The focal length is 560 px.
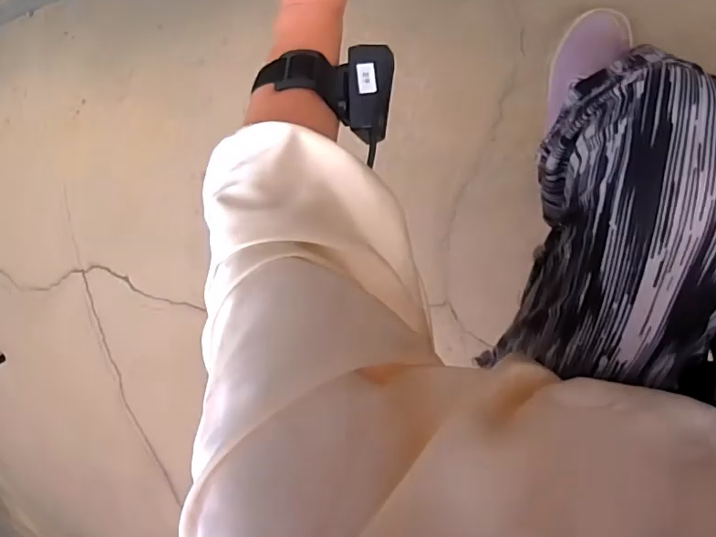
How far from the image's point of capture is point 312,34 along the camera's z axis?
41.1 centimetres

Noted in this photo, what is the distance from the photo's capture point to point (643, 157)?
23.3 cm

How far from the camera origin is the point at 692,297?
0.835 ft

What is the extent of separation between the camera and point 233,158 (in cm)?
34.7

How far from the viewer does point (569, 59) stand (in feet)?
1.92

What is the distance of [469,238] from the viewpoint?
2.579 ft

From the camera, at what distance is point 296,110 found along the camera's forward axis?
1.235ft

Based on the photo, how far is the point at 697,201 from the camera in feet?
0.71

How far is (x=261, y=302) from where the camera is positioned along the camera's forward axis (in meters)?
0.28
